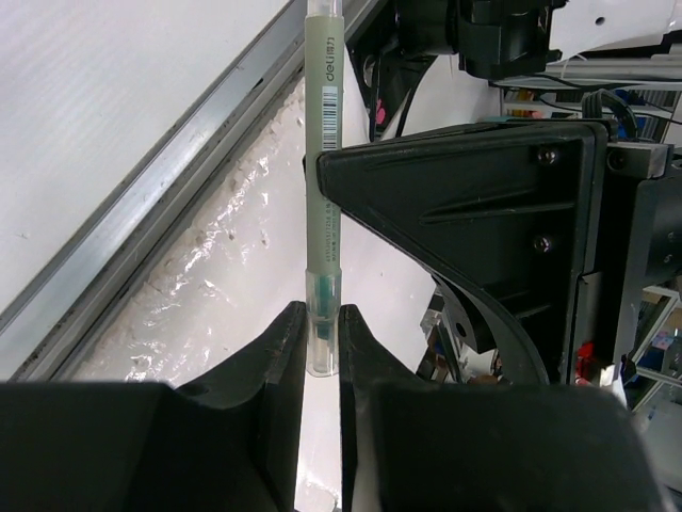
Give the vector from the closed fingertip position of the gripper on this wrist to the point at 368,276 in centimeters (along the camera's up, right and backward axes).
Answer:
(-0.1, 4.4, -36.7)

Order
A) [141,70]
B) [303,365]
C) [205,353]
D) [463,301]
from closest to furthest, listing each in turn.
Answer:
[303,365], [463,301], [141,70], [205,353]

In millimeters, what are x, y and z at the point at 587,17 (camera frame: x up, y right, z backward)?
(193, 198, -325)

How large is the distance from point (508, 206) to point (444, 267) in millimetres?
29

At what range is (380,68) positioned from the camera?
1.317 ft

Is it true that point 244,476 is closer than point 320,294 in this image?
Yes

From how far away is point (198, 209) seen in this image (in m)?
0.282

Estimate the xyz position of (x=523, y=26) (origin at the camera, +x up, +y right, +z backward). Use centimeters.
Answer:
(19.3, 15.3, -33.7)

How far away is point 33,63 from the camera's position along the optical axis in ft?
0.597

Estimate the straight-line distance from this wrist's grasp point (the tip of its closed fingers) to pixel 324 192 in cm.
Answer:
4.6

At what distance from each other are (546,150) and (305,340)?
96 millimetres

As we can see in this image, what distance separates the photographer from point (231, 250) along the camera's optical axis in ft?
1.020

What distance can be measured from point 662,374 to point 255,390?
402.3 centimetres

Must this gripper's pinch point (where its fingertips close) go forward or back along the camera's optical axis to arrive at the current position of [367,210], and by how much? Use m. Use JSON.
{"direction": "back", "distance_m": 0.023}

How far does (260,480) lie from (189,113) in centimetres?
25.2

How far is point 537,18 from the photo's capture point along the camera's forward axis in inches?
13.07

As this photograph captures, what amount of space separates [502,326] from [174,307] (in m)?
0.212

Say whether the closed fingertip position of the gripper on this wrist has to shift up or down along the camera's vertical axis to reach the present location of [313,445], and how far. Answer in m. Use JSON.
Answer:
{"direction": "down", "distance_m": 0.205}

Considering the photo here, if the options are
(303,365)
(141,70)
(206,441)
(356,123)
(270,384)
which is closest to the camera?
(206,441)

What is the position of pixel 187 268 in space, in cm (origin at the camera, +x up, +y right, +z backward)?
(-0.4, -10.0, -27.9)

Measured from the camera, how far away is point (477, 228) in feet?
0.450

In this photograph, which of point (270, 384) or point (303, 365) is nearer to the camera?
point (270, 384)

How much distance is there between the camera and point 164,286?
0.268 m

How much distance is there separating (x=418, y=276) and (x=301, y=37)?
42.5cm

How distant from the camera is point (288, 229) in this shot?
0.362m

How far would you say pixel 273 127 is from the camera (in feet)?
1.041

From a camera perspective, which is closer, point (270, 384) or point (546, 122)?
point (270, 384)
